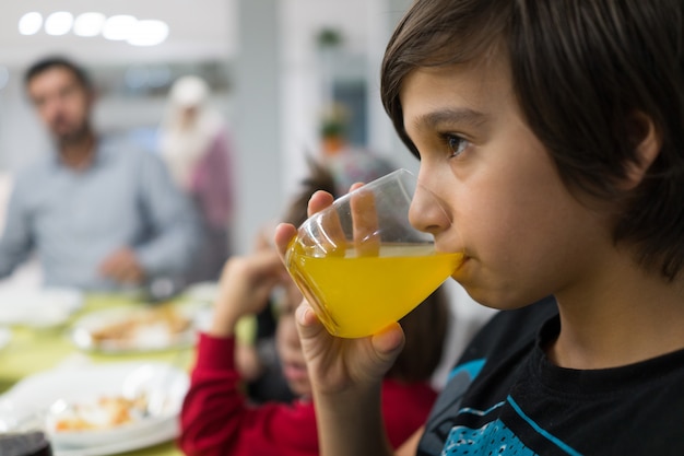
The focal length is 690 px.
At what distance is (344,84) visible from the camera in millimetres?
5883

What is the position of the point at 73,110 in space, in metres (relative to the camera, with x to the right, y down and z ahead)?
(-1.20, -0.52, 3.08)

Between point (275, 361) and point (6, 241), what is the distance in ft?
5.19

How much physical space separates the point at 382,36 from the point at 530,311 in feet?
6.96

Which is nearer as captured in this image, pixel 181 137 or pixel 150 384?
pixel 150 384

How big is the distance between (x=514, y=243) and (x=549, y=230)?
0.03 meters

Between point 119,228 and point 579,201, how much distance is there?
8.57 feet

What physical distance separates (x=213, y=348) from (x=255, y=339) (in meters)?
0.69

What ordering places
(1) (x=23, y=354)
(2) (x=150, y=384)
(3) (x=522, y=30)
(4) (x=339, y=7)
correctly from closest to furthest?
1. (3) (x=522, y=30)
2. (2) (x=150, y=384)
3. (1) (x=23, y=354)
4. (4) (x=339, y=7)

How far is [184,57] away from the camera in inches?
131

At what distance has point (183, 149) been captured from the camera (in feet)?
10.8

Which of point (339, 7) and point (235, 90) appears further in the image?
point (339, 7)

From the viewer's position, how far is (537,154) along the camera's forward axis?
0.62 m

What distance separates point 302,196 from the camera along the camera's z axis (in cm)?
140

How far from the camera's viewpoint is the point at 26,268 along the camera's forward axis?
2979 mm

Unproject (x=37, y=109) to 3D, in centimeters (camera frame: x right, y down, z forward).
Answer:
(-136, -53, 306)

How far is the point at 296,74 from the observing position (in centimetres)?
624

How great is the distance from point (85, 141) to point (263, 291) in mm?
1894

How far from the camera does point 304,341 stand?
35.1 inches

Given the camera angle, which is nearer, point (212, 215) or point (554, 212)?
point (554, 212)

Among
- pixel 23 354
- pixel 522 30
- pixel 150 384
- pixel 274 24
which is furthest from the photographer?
pixel 274 24

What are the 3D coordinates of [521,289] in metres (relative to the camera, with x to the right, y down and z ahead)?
(0.17, 0.06, 0.67)

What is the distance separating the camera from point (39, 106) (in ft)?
10.0
